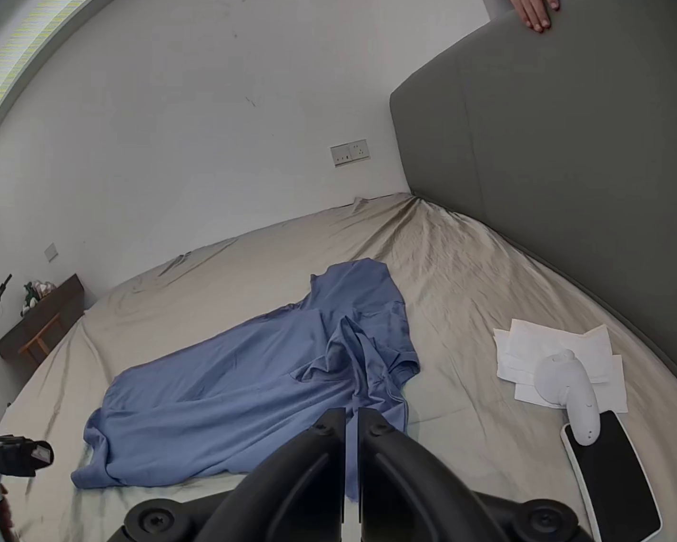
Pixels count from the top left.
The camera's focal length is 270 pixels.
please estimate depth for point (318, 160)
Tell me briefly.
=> 51.1 inches.
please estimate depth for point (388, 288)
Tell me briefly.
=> 20.7 inches.
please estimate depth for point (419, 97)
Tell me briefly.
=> 31.2 inches.
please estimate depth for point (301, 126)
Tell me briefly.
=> 48.0 inches.
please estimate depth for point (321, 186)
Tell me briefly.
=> 53.3 inches.
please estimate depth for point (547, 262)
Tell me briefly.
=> 17.1 inches.
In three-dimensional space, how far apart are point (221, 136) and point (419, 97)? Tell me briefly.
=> 37.4 inches
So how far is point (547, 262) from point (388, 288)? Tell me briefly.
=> Roughly 13.1 inches in a straight line.
